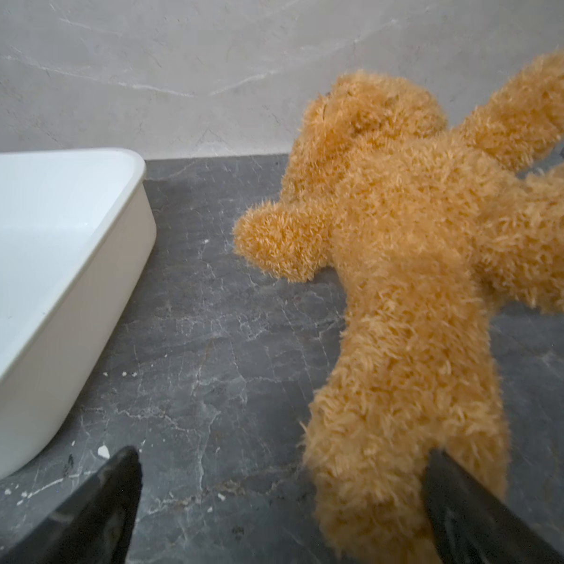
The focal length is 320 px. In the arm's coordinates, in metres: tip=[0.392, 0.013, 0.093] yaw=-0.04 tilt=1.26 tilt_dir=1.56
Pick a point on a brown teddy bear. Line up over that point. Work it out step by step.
Brown teddy bear: at (413, 234)
Going straight down, the gripper lands at: (300, 525)
Error right in the picture ≈ 0.063 m
Error up in the picture ≈ 0.098 m
Picture right, in the arm's axes = (cos(yaw), sin(yaw)) = (cos(-0.04), sin(-0.04)) = (0.999, -0.040)
Picture up, in the arm's axes = (-sin(yaw), cos(yaw)) = (0.040, 0.999)
Move = error right × picture right + error up × picture up = 0.063 × (0.999, -0.040) + 0.098 × (0.040, 0.999) = (0.067, 0.095) m
New position = tip + move = (0.392, 0.013) + (0.067, 0.095) = (0.459, 0.108) m
Distance to move = √(0.067² + 0.095²) = 0.116 m
Lined up before the move (within 0.02 m)? 0.116 ≥ 0.02, so no
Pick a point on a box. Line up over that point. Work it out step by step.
Box: at (106, 274)
Going straight down, the gripper lands at: (300, 525)
Error right in the picture ≈ -0.124 m
Error up in the picture ≈ 0.119 m
Picture right, in the arm's axes = (cos(yaw), sin(yaw)) = (cos(-0.04), sin(-0.04)) = (0.999, -0.040)
Picture up, in the arm's axes = (-sin(yaw), cos(yaw)) = (0.040, 0.999)
Move = error right × picture right + error up × picture up = -0.124 × (0.999, -0.040) + 0.119 × (0.040, 0.999) = (-0.119, 0.124) m
New position = tip + move = (0.392, 0.013) + (-0.119, 0.124) = (0.273, 0.137) m
Distance to move = √((-0.119)² + 0.124²) = 0.172 m
Lined up before the move (within 0.02 m)? 0.172 ≥ 0.02, so no
